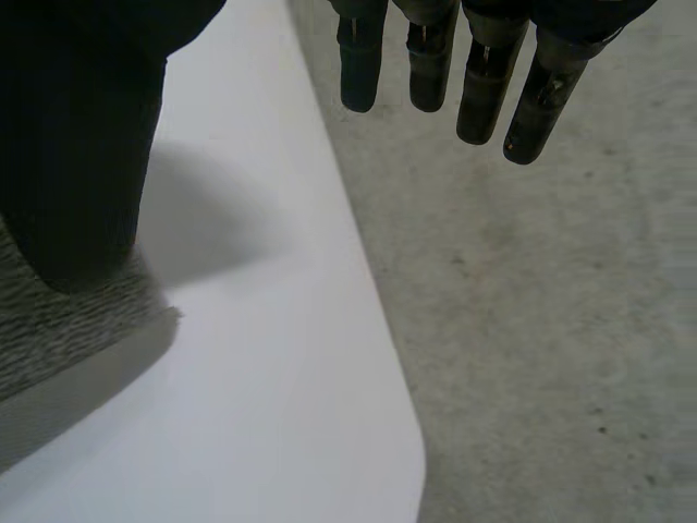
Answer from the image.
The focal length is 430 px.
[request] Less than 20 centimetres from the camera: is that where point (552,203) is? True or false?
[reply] False.
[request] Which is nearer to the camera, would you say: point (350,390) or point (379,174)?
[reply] point (350,390)
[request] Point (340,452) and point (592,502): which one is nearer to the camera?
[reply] point (340,452)
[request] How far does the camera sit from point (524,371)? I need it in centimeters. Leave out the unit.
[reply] 50.5
